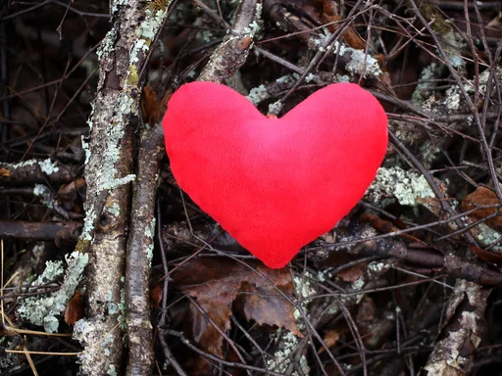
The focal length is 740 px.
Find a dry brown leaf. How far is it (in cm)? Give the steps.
Location: (226, 293)
Edges: (175, 281), (292, 305)
Size in pixels = sqrt((292 - 175)^2 + (305 - 281)^2) = 119 px
Real size ≈ 12.1 cm
Depth = focal length * real size / size in pixels = 740 * 12.1 / 119 = 75.2 cm
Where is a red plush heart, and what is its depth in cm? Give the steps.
Location: (274, 163)
Edges: (170, 159), (379, 164)
Size in pixels = sqrt((379 - 170)^2 + (164 - 159)^2) = 209 px
Real size ≈ 18.5 cm
Depth = focal length * real size / size in pixels = 740 * 18.5 / 209 = 65.5 cm
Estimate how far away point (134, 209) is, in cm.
71.0
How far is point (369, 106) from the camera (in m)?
0.66
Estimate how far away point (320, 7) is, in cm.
82.5
